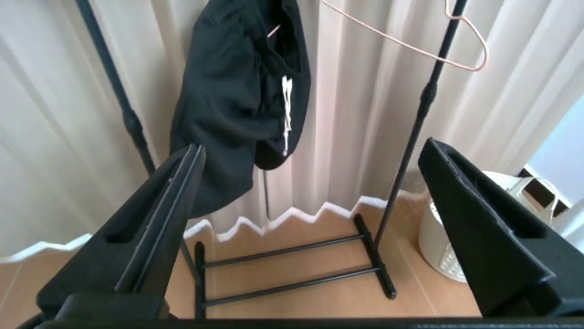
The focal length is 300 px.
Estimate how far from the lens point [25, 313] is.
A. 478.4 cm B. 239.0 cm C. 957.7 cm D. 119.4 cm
D
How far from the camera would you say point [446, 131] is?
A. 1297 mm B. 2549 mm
A
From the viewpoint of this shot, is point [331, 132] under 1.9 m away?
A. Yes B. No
A
